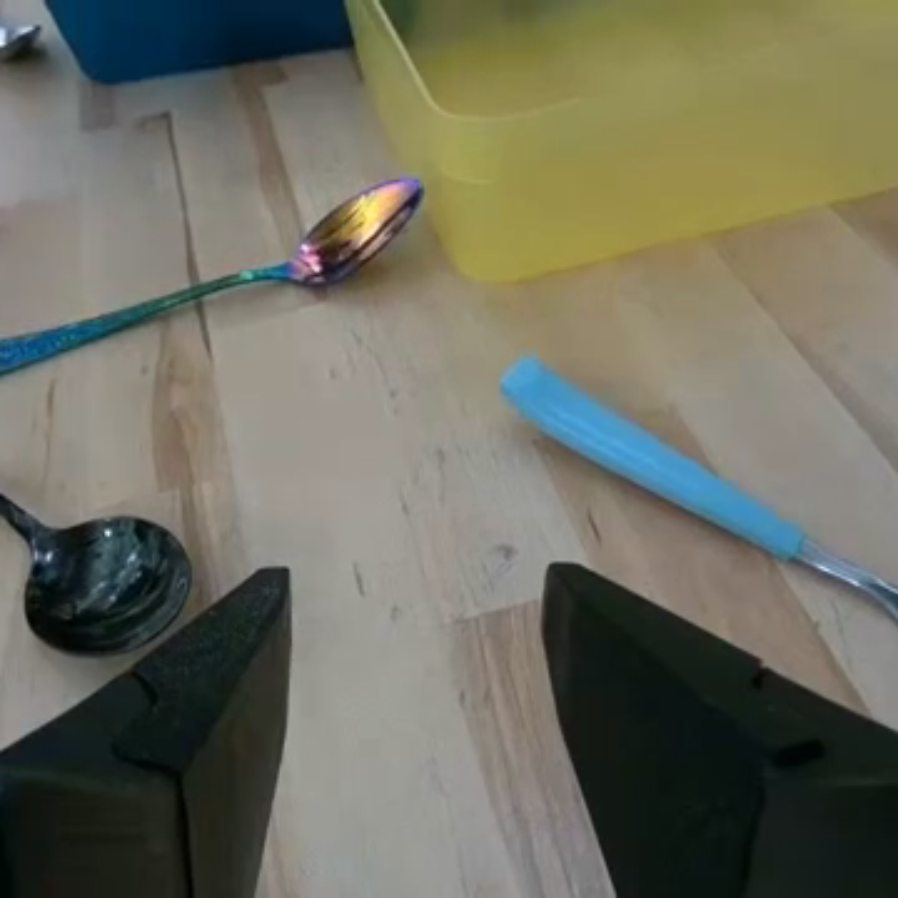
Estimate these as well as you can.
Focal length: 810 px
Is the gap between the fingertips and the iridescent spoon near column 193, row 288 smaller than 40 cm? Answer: yes
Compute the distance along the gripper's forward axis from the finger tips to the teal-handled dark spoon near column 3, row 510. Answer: 12.2 cm
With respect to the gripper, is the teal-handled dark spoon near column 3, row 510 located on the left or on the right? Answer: left
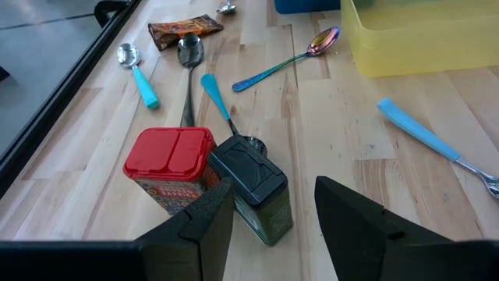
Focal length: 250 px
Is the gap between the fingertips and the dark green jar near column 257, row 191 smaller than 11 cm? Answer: yes
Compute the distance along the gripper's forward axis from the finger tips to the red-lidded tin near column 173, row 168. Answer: 6.6 cm
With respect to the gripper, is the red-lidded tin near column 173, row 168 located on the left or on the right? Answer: left
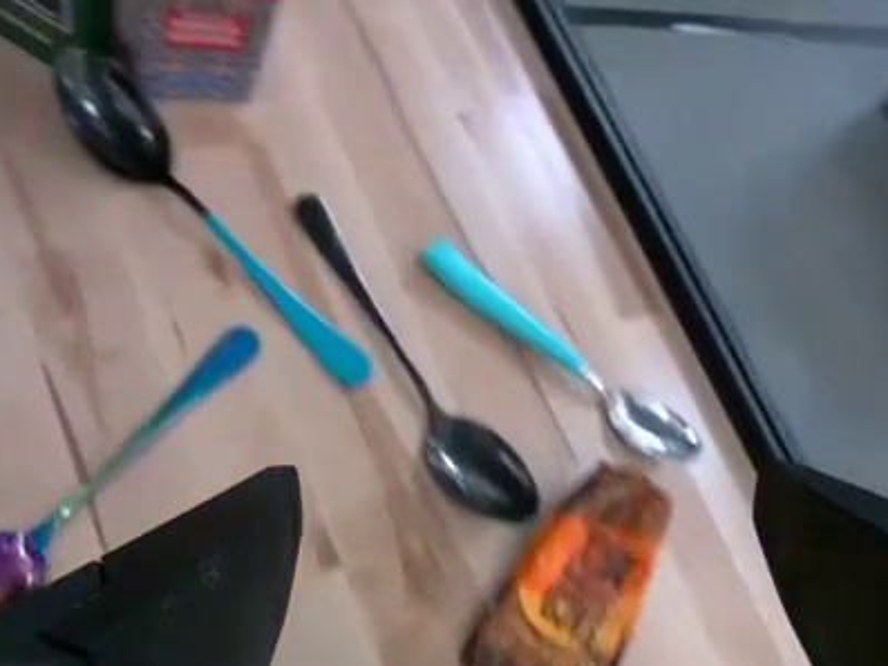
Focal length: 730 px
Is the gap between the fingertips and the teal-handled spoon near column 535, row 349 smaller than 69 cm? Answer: yes
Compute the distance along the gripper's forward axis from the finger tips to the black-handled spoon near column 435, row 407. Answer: 24.9 cm
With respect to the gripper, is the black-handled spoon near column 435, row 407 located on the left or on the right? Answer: left
